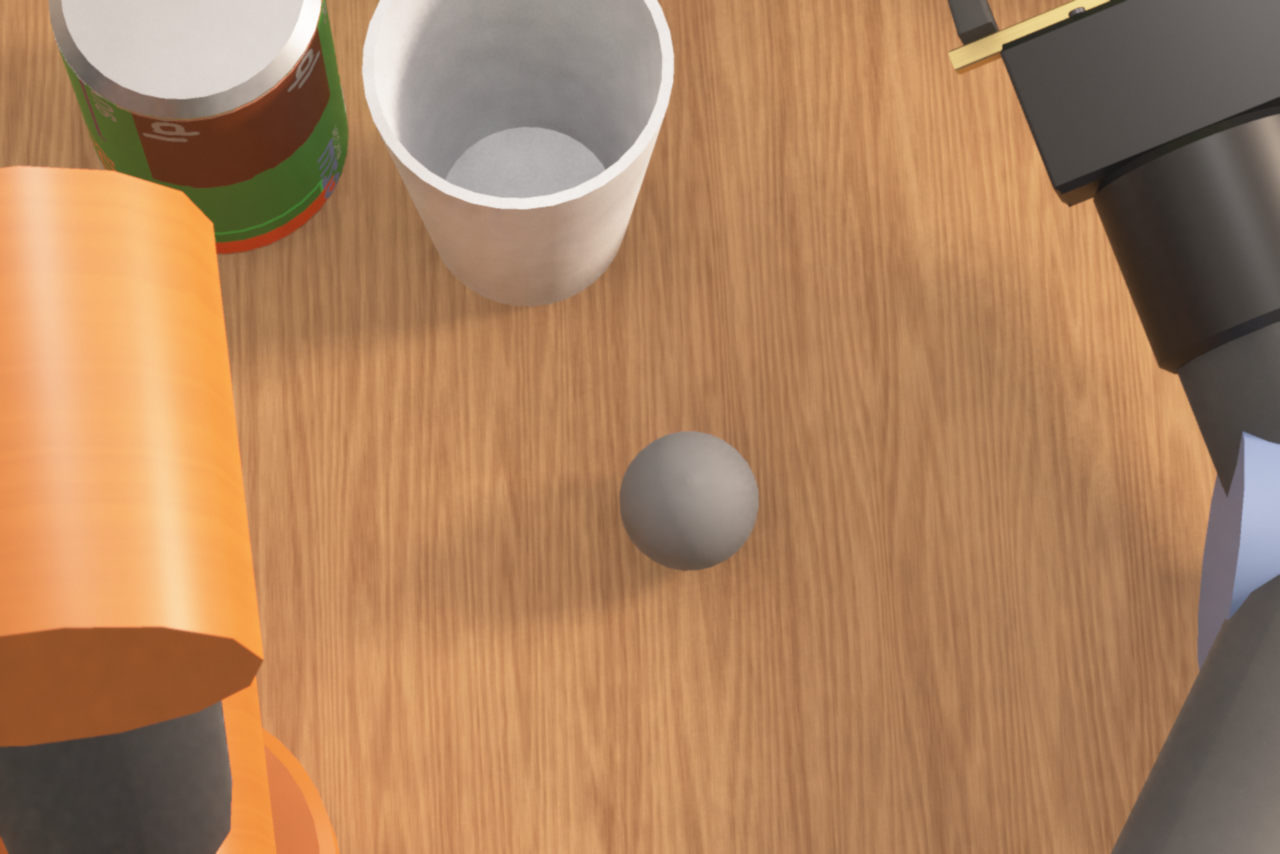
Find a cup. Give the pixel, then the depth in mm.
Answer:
(521, 130), 1072 mm

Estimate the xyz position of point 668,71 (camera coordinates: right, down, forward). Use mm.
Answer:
(8, -95, 964)

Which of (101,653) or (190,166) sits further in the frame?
(190,166)

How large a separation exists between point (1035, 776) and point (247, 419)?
0.819ft

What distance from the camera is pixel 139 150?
3.253 feet

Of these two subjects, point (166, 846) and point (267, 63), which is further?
point (267, 63)

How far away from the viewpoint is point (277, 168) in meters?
1.014

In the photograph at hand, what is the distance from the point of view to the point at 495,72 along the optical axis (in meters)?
1.041

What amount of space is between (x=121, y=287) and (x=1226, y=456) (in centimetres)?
44.5

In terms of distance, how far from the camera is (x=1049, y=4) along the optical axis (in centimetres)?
109.1

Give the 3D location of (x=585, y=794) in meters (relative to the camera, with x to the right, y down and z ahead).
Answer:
(-0.015, 0.104, 1.014)

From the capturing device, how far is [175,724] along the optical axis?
73.7cm

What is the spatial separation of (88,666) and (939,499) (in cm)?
46.6

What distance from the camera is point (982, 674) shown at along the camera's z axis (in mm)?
1025

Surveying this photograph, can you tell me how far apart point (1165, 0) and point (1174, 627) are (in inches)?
7.06

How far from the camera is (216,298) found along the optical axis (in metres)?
0.642

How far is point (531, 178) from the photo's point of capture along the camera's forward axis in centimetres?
106.8

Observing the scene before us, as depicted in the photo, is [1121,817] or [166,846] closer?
[166,846]
